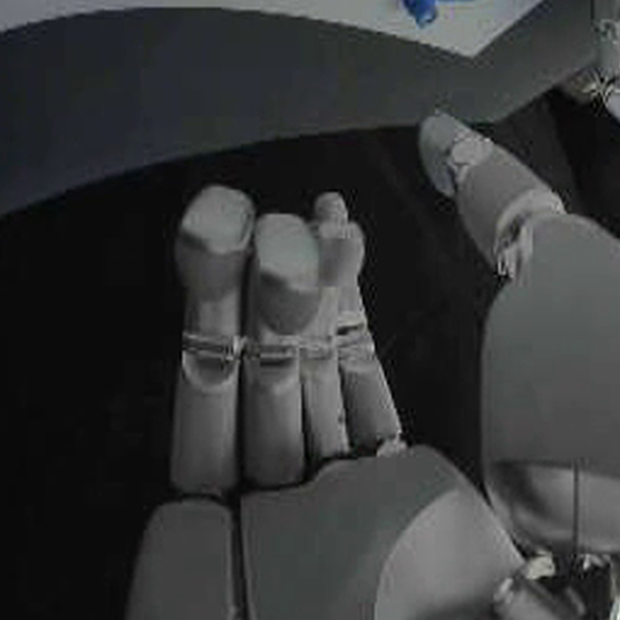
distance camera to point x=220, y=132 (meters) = 0.263
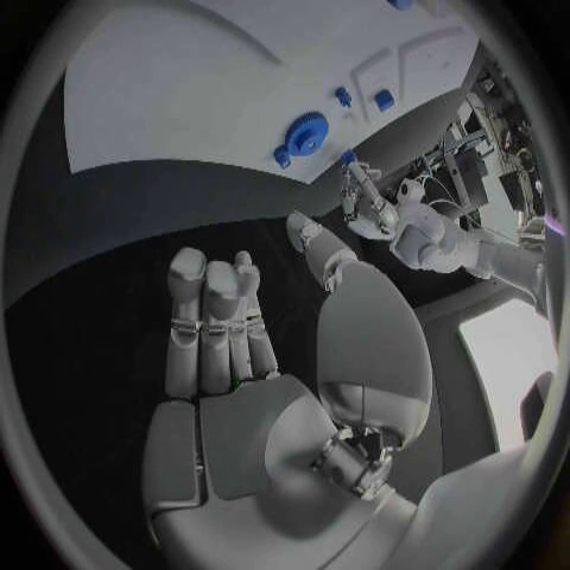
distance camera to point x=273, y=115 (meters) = 0.133
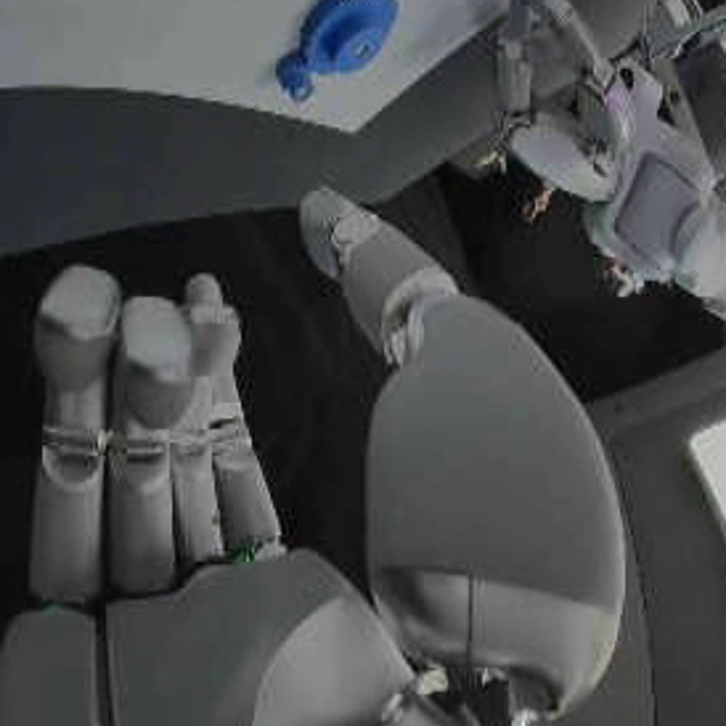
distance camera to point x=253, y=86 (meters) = 0.192
